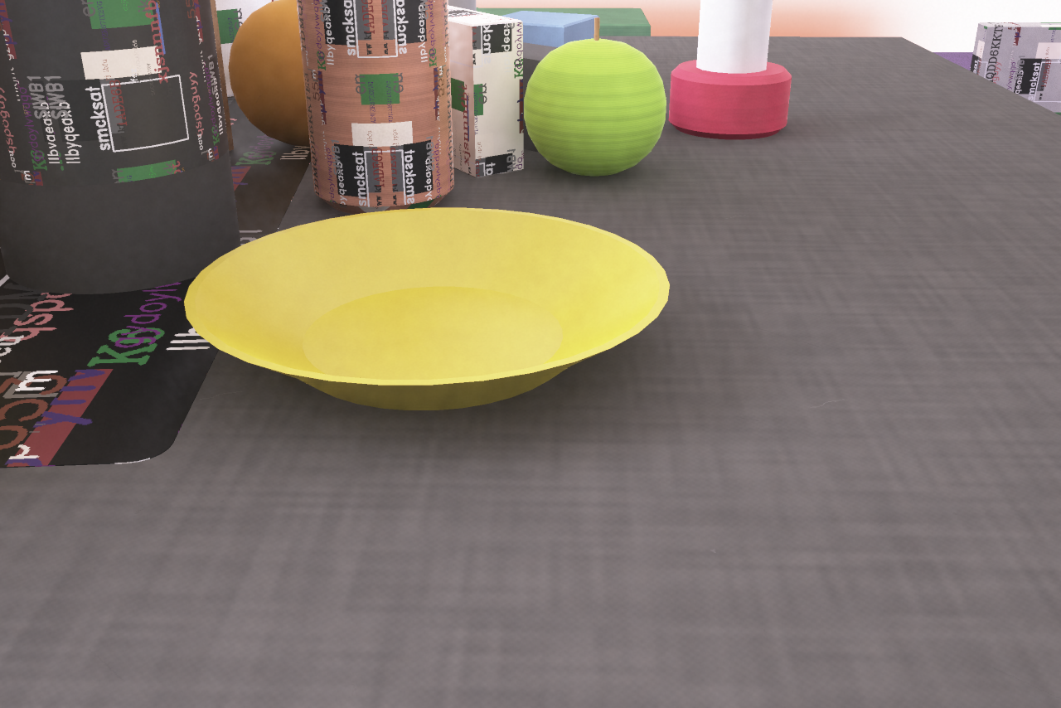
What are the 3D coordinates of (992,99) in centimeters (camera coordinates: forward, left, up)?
(68.3, -30.8, 17.0)

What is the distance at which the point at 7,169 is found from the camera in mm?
354

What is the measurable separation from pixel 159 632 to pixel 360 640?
41 mm

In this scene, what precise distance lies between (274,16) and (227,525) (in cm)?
35.8

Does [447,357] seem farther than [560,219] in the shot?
No

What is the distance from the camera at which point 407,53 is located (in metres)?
0.422

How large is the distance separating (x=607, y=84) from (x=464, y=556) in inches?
11.79

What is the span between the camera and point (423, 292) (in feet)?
1.181

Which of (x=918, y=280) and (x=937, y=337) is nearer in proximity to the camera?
(x=937, y=337)

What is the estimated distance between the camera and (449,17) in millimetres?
498

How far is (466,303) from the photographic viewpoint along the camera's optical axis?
351 mm

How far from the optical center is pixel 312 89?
436 mm

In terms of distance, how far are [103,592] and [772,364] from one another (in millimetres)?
198

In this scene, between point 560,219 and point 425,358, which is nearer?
point 425,358

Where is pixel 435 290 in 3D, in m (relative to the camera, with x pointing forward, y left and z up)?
(0.361, 0.033, 0.022)

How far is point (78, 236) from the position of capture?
1.179 feet

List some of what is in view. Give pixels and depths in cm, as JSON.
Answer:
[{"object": "plate", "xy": [427, 303], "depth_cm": 35.0}]

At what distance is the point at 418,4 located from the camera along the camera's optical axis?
418 mm
